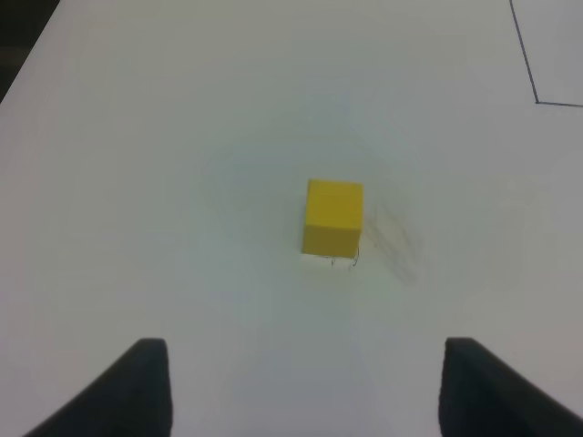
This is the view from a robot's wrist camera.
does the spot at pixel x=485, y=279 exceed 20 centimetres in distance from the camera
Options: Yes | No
Yes
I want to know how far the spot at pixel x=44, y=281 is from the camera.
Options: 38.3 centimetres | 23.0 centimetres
38.3 centimetres
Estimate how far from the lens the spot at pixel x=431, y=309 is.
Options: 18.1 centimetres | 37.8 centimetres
37.8 centimetres
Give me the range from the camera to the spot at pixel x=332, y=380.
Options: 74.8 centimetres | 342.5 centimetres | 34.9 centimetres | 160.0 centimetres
34.9 centimetres
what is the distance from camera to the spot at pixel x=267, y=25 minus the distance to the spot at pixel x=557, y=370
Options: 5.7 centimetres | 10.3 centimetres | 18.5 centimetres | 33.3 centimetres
18.5 centimetres
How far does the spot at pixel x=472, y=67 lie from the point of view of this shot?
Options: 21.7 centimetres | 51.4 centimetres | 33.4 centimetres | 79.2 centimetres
51.4 centimetres
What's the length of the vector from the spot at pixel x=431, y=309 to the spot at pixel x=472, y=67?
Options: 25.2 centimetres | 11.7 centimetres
25.2 centimetres
